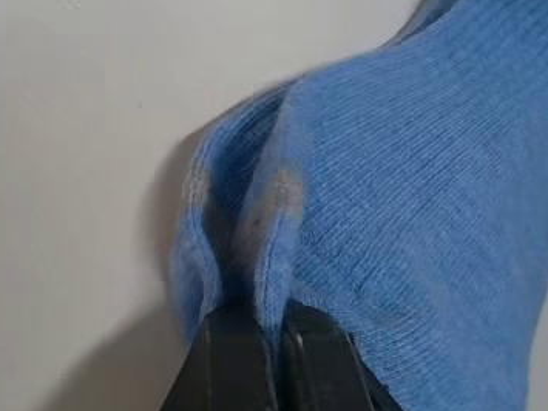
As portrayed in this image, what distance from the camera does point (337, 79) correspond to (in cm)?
13.7

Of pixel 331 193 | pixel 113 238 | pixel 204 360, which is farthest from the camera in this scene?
pixel 331 193

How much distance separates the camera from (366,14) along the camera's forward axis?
0.17m

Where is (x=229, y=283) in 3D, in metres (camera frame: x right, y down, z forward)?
(-0.007, 0.012, 0.097)

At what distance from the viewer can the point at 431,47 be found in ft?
0.54

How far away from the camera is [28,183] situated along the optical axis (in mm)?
91

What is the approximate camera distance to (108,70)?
0.11m

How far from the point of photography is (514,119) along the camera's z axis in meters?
0.18

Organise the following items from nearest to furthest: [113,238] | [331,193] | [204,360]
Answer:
[204,360]
[113,238]
[331,193]

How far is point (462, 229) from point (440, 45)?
0.05 meters

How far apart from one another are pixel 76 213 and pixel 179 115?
0.03 metres

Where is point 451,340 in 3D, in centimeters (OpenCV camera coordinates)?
(3.6, 2.8, 12.7)

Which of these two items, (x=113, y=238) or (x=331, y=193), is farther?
(x=331, y=193)

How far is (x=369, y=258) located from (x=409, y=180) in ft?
0.09

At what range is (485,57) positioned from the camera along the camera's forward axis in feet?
0.58

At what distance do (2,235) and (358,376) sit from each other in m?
0.05

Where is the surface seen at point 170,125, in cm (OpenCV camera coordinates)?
(-1.9, -1.4, 11.1)

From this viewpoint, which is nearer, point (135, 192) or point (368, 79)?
point (135, 192)

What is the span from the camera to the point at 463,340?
132 mm

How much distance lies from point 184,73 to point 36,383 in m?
0.06

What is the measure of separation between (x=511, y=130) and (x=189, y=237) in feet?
0.37

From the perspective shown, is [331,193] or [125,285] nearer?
[125,285]

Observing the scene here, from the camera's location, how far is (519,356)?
153mm
